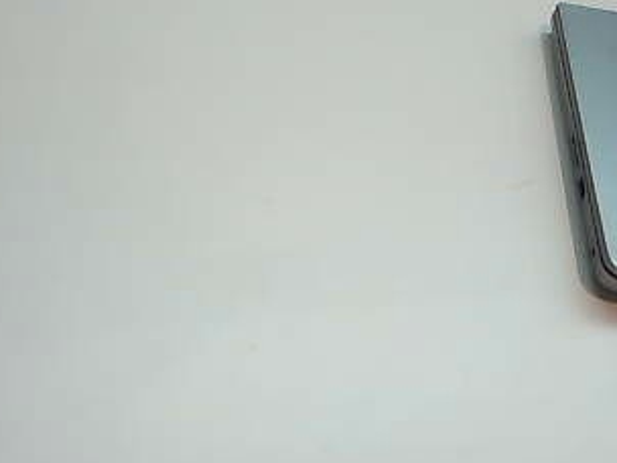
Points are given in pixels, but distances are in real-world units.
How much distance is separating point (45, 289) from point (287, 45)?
0.217 metres

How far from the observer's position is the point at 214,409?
358mm

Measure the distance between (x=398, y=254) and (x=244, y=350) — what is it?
0.091 m

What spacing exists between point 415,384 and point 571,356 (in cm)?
7.4

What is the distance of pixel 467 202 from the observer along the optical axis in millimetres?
459

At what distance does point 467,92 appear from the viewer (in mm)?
522

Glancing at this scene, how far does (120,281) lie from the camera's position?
394 millimetres

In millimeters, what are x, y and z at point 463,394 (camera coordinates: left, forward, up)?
(-63, 379, -66)

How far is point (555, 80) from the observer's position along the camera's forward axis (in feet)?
1.779

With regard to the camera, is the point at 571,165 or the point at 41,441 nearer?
the point at 41,441

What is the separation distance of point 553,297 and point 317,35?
215 millimetres

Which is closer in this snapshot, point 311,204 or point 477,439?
point 477,439

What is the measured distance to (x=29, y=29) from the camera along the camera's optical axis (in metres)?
0.505

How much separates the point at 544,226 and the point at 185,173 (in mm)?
178

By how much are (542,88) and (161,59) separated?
22.1 cm

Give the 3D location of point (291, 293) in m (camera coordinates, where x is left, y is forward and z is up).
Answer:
(0.008, 0.403, -0.027)

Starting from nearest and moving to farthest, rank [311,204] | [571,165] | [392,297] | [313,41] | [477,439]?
[477,439], [392,297], [311,204], [571,165], [313,41]

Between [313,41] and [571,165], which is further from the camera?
[313,41]

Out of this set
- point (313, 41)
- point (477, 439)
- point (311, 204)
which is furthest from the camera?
point (313, 41)

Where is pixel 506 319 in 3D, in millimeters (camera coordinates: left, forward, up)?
(-88, 410, -39)

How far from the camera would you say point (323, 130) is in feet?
1.578

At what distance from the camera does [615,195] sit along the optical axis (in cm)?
44.6

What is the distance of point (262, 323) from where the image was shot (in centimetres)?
38.9
